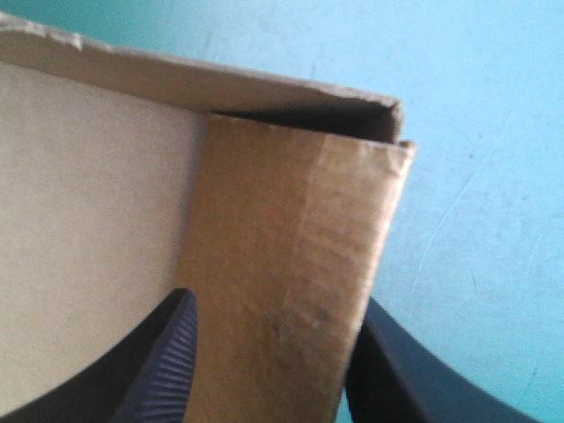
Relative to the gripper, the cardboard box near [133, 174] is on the left.
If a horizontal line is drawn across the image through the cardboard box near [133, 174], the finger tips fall below it.
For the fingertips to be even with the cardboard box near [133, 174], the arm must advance 3.2 in.
